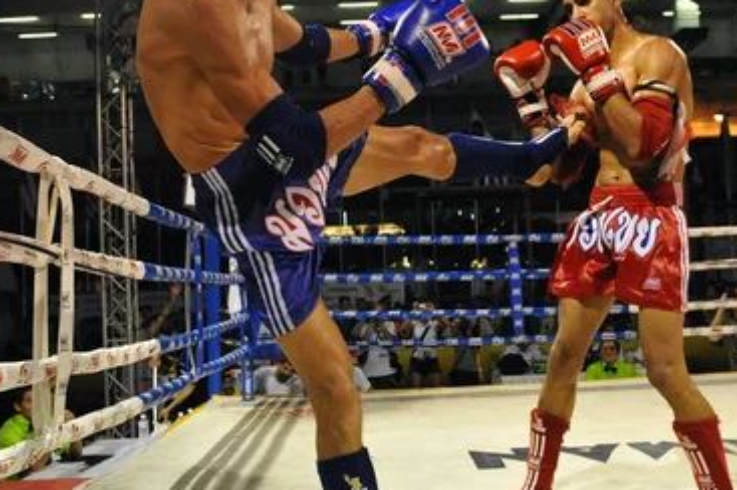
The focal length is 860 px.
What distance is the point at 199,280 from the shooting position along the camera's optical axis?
452cm

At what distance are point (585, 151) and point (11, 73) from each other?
52.9ft

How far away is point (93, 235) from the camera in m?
13.2

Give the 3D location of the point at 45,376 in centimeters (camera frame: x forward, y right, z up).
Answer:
(239, -90, -37)

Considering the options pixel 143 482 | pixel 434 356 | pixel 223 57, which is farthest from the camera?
pixel 434 356

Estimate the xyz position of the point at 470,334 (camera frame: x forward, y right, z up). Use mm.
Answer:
(9072, 1089, -951)

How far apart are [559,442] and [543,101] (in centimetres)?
98

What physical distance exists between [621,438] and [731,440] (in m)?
0.43

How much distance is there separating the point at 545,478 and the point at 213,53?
5.11 feet

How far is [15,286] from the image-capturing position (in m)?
11.9

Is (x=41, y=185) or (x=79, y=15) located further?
(x=79, y=15)

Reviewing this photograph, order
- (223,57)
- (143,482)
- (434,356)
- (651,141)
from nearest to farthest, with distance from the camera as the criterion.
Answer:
1. (223,57)
2. (651,141)
3. (143,482)
4. (434,356)

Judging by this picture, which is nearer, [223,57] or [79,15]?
[223,57]

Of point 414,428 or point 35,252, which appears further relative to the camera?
point 414,428

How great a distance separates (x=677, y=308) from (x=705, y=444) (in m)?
0.36

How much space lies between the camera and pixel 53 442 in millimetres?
2416

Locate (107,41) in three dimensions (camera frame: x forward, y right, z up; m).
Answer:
(7.19, -2.16, 1.69)

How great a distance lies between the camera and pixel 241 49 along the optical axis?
1.54 metres

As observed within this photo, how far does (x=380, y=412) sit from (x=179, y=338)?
1345 millimetres

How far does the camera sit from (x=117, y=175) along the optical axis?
754 cm

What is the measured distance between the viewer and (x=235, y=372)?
7062 millimetres

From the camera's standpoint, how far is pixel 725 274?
12.6m

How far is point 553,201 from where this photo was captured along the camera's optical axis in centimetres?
1372
